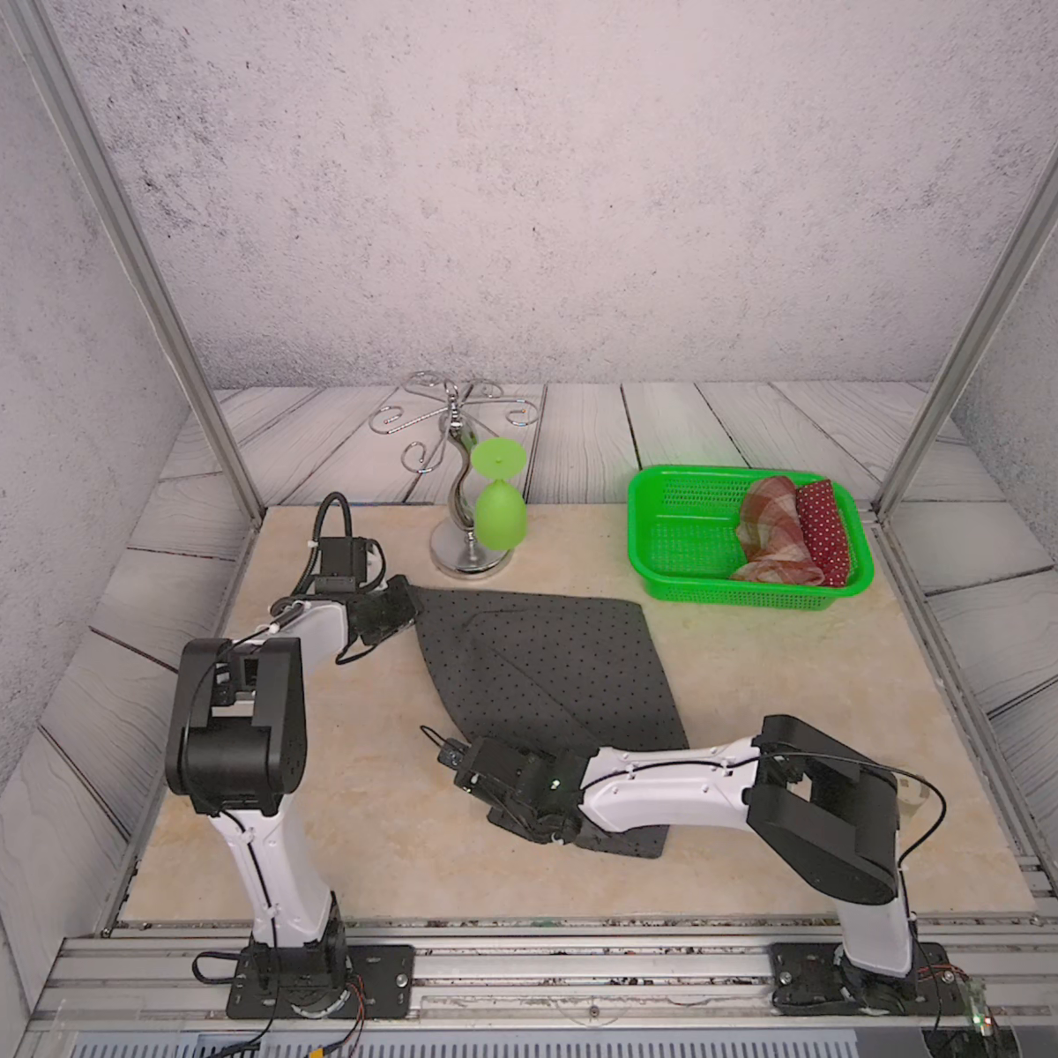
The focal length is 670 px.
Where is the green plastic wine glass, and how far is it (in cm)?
(502, 516), 101.2 cm
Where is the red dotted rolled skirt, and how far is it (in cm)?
(822, 530), 107.1 cm
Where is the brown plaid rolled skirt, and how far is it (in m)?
(771, 531), 1.062 m
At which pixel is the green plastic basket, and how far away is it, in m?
(684, 545), 1.179 m
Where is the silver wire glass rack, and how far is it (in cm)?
(458, 552), 116.7 cm
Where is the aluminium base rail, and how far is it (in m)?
(598, 999), 0.737 m
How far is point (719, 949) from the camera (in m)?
0.78
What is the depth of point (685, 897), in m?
0.81
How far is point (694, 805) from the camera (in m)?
0.53
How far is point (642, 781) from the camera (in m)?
0.58
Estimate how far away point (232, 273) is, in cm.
94.0
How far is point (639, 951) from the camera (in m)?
0.78
